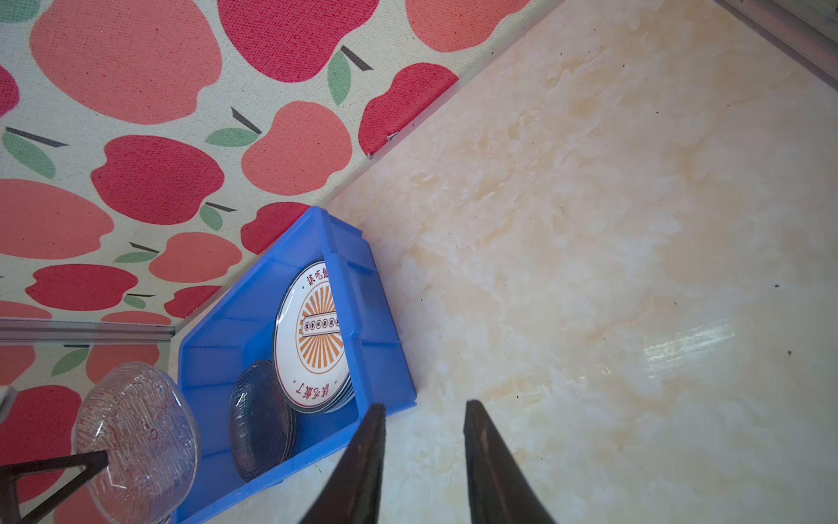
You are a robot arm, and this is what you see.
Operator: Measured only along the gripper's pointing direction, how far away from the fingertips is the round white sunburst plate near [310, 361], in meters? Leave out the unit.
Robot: 0.225
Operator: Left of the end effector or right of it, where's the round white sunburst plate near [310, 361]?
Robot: left
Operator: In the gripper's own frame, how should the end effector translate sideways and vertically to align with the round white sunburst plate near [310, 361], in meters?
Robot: left by 0.148 / down by 0.211
